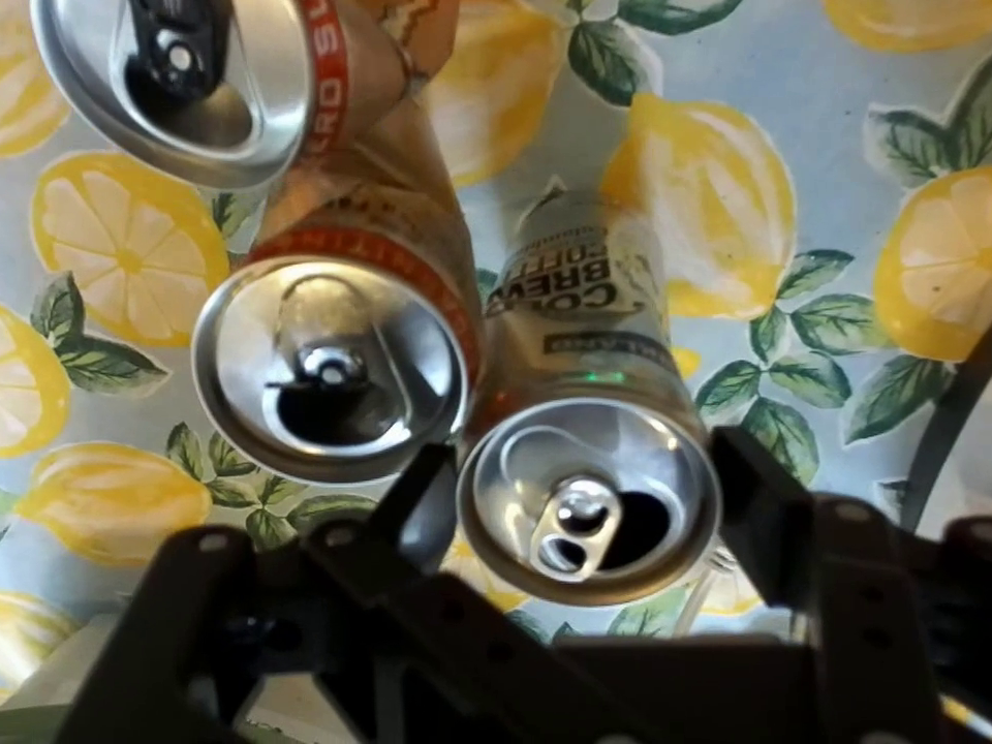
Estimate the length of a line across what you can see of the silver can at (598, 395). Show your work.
Real size: about 4.5 cm
Endpoints: (469, 428), (678, 376)
Size in the image = sqrt((678 - 469)^2 + (428 - 376)^2) = 215 px
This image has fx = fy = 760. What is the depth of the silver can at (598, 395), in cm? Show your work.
Depth = focal length * real size / size in the image = 760 * 4.5 / 215 = 15.9 cm
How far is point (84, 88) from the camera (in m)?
0.144
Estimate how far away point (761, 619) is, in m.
0.363
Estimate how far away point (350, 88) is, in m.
0.145
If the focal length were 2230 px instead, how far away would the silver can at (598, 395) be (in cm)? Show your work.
Depth = focal length * real size / size in the image = 2230 * 4.5 / 215 = 46.7 cm
